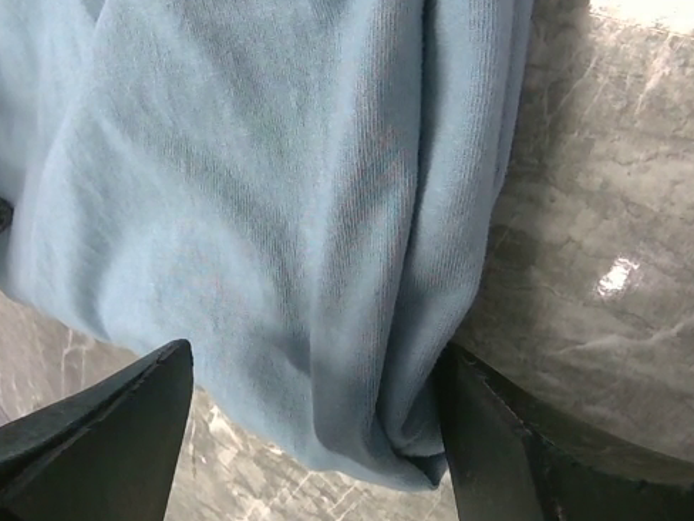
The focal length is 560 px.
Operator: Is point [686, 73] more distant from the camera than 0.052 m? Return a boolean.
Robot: true
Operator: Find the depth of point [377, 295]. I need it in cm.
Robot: Maybe 11.8 cm.
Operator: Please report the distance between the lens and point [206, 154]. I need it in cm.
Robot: Around 16.0 cm.
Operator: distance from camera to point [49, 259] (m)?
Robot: Close to 0.230 m.
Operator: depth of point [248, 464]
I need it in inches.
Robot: It's about 9.6 in away.
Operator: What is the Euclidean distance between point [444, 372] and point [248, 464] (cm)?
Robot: I get 14.3 cm.
